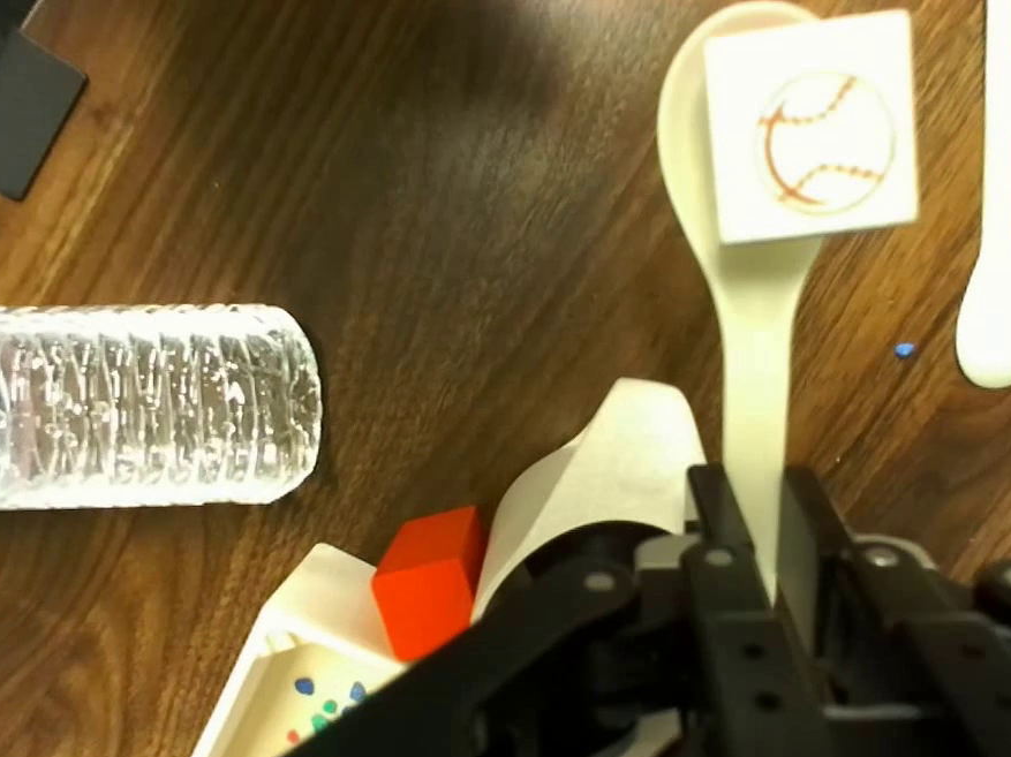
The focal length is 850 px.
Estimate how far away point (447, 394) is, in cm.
31.5
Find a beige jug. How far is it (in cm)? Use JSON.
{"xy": [627, 455], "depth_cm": 23.5}
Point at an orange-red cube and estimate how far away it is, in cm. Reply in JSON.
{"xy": [424, 587], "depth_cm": 26.4}
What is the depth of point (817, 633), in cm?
14.0
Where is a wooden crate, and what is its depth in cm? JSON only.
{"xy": [330, 592], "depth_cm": 28.9}
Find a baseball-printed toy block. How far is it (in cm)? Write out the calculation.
Pixel: (819, 127)
Edge pixels: (711, 138), (913, 117)
Size in pixels = √((913 - 711)² + (138 - 117)²) = 203 px
Actual size ≈ 3.0 cm
Depth = focal length · actual size / size in pixels = 850 · 3.0 / 203 = 12.6 cm
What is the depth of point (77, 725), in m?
0.33
